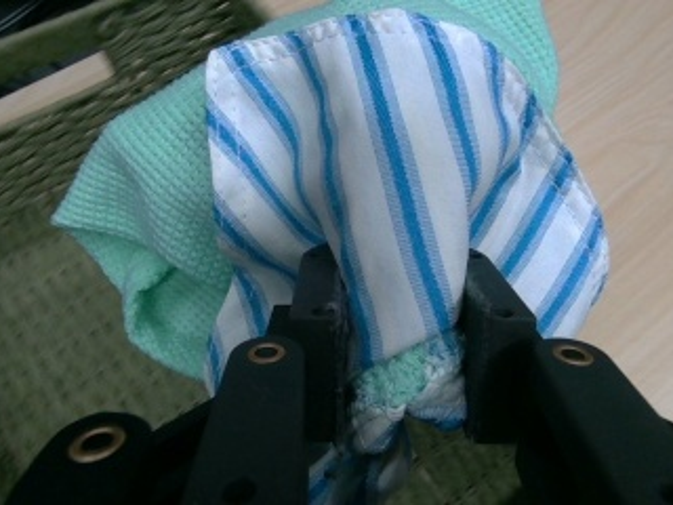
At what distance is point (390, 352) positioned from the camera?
0.282ft

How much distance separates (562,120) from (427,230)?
33.3cm

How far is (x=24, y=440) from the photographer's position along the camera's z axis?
26.7cm

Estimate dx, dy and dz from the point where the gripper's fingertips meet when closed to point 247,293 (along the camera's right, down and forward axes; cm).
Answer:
(-3.6, 0.3, 0.5)

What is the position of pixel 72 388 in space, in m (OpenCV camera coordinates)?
(-0.159, 0.082, 0.279)

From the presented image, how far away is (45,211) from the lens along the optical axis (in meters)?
0.33

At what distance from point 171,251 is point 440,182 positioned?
0.07 meters

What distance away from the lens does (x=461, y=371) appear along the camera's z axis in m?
0.09

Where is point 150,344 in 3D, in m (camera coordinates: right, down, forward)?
(-0.059, 0.029, 0.146)

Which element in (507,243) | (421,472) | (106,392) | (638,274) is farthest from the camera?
(638,274)

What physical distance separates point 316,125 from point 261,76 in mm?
16

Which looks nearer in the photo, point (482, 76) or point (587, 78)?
point (482, 76)

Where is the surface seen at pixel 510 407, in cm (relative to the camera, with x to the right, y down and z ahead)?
(3.0, 2.7, 7.8)

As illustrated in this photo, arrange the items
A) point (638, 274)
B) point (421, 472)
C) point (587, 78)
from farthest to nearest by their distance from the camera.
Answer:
point (587, 78) > point (638, 274) > point (421, 472)

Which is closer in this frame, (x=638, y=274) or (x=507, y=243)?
(x=507, y=243)

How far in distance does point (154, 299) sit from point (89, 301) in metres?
0.18

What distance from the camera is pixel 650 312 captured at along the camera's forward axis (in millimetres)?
290

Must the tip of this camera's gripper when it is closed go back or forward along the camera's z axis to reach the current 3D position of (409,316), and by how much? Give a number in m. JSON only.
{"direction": "back", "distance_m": 0.028}

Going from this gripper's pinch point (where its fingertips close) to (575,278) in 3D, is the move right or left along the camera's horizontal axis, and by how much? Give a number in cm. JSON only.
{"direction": "right", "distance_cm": 4.4}

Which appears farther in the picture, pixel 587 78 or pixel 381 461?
pixel 587 78

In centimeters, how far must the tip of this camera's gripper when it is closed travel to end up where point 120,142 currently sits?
7.5

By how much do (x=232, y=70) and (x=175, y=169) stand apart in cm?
2.8

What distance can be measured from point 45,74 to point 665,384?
520 mm

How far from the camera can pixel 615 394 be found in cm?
6.0

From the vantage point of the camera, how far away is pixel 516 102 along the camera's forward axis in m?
0.10

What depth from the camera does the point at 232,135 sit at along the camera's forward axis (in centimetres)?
9.8

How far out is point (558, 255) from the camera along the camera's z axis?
0.355ft
